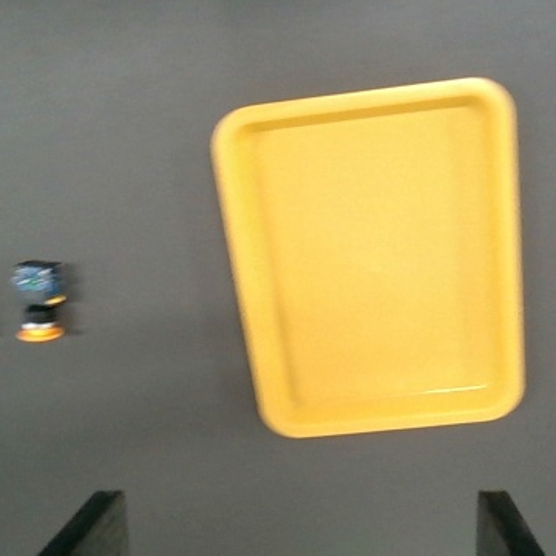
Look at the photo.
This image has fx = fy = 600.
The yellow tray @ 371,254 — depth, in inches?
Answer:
Roughly 23 inches.
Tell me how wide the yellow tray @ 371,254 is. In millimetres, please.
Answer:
Around 273 millimetres across.
